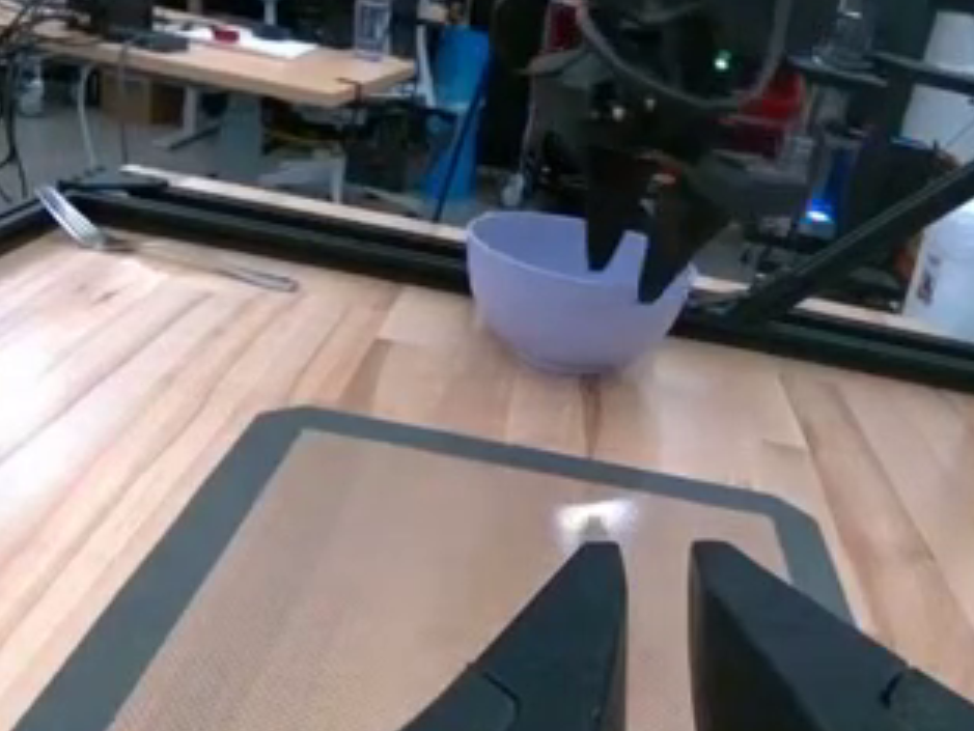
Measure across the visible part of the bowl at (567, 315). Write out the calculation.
Actual span ≈ 12.9 cm
Opposite edges: (472, 271), (673, 324)
Span in the image = √((673 - 472)² + (324 - 271)²) = 208 px
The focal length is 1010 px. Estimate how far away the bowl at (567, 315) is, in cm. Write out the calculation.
Depth = focal length × actual span / span in the image = 1010 × 12.9 / 208 = 62.6 cm
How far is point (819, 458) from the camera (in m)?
0.609
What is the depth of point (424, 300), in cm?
72.8
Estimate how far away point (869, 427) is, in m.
0.668
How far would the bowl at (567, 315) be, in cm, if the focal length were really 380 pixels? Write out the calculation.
Depth = focal length × actual span / span in the image = 380 × 12.9 / 208 = 23.6 cm
